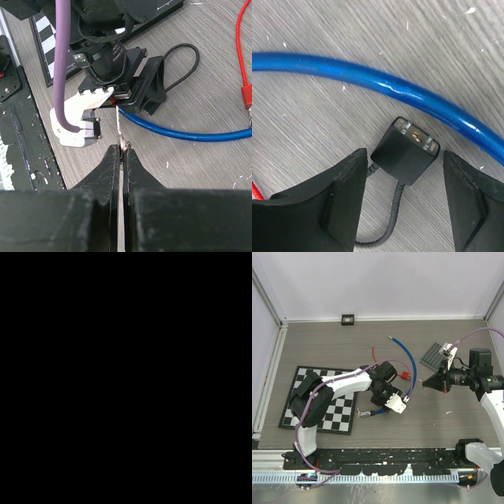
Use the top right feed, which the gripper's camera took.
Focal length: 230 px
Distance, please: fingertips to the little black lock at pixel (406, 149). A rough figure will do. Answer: About 1 centimetre
